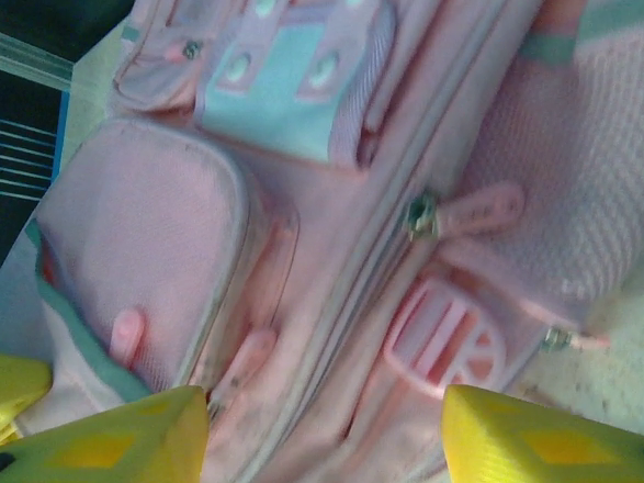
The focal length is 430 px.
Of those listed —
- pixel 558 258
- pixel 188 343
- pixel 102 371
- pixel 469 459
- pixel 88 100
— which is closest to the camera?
pixel 469 459

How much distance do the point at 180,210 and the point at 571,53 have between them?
14.4 cm

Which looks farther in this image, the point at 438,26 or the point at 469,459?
the point at 438,26

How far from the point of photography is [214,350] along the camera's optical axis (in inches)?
5.70

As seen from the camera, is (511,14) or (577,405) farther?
(577,405)

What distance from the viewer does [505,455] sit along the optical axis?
6.3 centimetres

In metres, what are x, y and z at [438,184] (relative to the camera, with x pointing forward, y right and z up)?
(0.135, 0.036, 0.018)

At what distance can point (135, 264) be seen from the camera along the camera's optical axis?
18.2 centimetres

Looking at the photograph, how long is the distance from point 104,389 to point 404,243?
129 millimetres

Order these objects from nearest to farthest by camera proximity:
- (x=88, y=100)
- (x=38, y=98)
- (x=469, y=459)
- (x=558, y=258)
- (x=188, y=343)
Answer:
1. (x=469, y=459)
2. (x=558, y=258)
3. (x=188, y=343)
4. (x=88, y=100)
5. (x=38, y=98)

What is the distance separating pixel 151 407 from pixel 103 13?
0.639 m

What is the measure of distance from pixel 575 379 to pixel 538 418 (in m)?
0.110

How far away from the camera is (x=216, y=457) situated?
0.482 feet

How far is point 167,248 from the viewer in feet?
0.557

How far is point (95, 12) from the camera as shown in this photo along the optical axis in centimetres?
56.0

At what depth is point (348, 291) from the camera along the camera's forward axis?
0.443 ft

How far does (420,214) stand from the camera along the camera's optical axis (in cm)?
13.2

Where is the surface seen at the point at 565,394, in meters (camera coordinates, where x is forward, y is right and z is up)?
(0.164, 0.094, -0.059)

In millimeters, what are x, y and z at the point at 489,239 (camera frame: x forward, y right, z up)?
(135, 53, 0)

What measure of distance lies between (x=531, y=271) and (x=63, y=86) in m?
0.778

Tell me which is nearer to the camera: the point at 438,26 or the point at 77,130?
the point at 438,26

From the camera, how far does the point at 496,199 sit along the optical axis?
0.132 metres

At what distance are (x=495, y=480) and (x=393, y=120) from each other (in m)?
0.107
